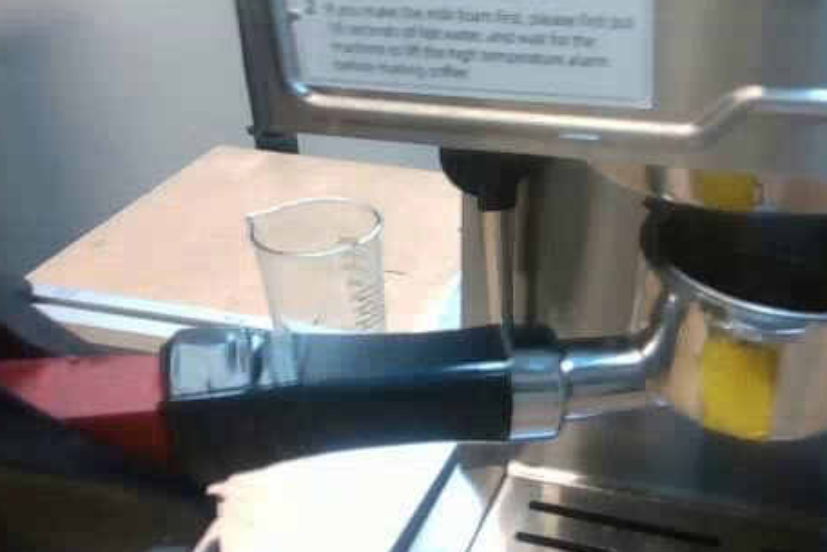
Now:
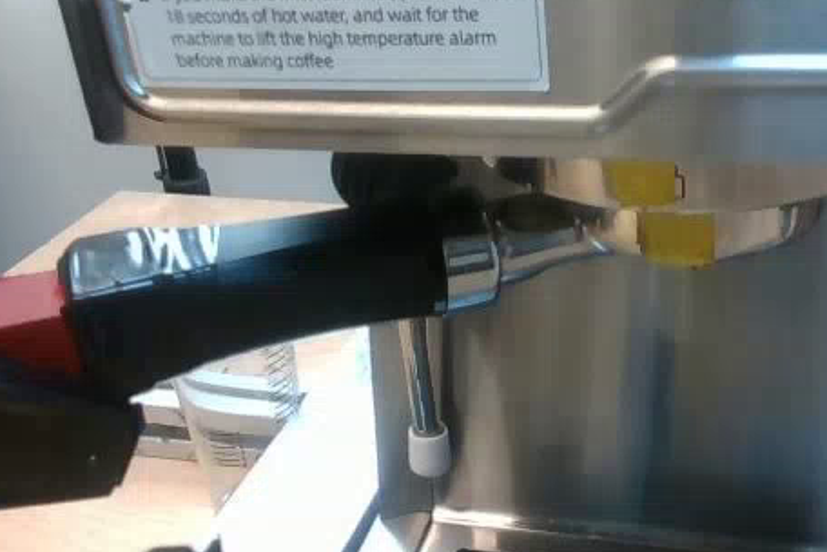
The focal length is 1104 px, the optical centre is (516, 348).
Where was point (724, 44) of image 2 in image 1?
[805, 80]
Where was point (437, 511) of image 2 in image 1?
[512, 465]
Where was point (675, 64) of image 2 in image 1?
[761, 93]
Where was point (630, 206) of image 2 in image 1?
[713, 206]
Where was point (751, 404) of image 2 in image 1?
hidden
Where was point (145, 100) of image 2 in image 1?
[306, 98]
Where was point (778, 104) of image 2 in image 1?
out of view
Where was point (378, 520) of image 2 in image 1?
[456, 470]
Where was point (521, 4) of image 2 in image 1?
[632, 35]
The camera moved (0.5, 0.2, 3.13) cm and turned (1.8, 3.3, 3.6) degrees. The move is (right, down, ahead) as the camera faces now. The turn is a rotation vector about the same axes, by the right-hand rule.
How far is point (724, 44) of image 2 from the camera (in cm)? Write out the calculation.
Match in image 1: (805, 80)
Lens distortion: small
With the camera's turn undone = (805, 80) rotated by (-1.8, -3.3, -3.6) degrees = (720, 104)
Shift in y = 104 − 44 = 60 px
Pixels from centre = 104 − 348 = -244 px
Depth = (focal length × move down − pixels from centre × move ahead) ÷ shift = (1104 × 0.2 − (-244) × 3.13) ÷ 60 = (220.8 − (-763.72)) ÷ 60 = 984.52 ÷ 60 = 16.4 cm
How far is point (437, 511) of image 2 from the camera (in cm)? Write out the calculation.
Match in image 1: (512, 465)
Lens distortion: small
With the camera's turn undone = (512, 465) rotated by (-1.8, -3.3, -3.6) degrees = (457, 502)
Shift in x = 457 − 437 = 20 px
Pixels from centre = 457 − 516 = -59 px
Depth = (focal length × move right − pixels from centre × move ahead) ÷ shift = (1104 × 0.5 − (-59) × 3.13) ÷ 20 = (552 − (-184.67)) ÷ 20 = 736.67 ÷ 20 = 36.8 cm
